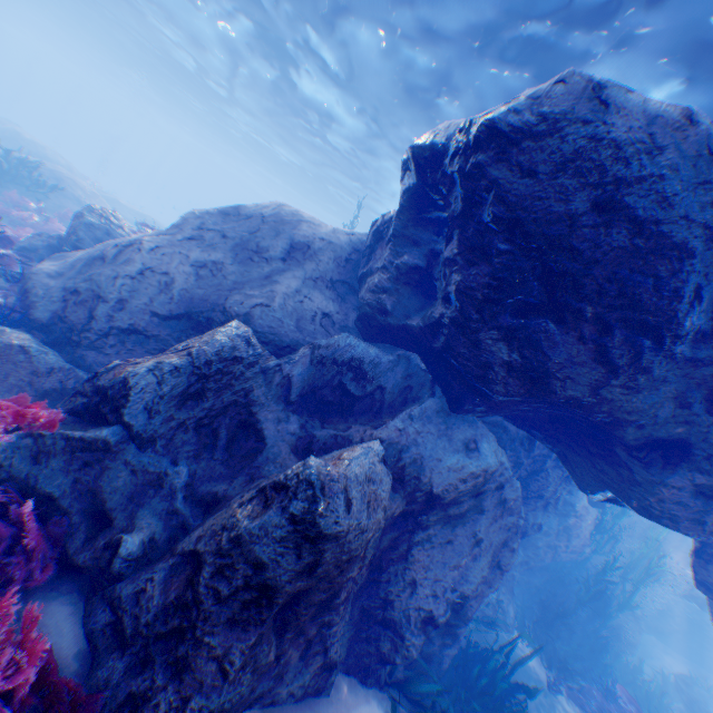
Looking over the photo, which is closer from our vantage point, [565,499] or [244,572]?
[244,572]

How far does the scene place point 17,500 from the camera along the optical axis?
307cm

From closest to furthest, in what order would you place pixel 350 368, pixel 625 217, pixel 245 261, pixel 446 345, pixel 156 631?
pixel 156 631
pixel 625 217
pixel 446 345
pixel 350 368
pixel 245 261

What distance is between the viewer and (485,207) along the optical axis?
412 cm

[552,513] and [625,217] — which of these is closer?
[625,217]

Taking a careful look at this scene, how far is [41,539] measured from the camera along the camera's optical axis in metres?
2.96

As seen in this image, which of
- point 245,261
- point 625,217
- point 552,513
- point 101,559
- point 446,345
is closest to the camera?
point 101,559

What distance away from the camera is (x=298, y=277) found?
6.32 m

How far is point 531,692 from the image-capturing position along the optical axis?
6516mm

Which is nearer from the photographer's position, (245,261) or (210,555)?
(210,555)

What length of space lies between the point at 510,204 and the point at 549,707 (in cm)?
1058

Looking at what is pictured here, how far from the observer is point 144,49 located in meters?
27.2

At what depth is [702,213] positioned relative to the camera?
3396 millimetres

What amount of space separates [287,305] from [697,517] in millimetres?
6654

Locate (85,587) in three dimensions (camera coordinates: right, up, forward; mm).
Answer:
(-2507, -2137, 3295)

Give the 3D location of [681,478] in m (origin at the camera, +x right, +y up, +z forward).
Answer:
(4.23, -1.59, 4.64)

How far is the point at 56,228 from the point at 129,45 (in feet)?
86.5

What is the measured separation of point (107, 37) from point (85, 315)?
39.4 m

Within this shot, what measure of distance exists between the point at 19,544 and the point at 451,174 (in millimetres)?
5675

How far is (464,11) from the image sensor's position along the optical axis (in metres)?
8.79

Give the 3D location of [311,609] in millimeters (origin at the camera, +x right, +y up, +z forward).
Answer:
(-451, -2535, 3566)

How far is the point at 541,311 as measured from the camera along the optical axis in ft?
14.2

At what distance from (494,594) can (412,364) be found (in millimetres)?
7312
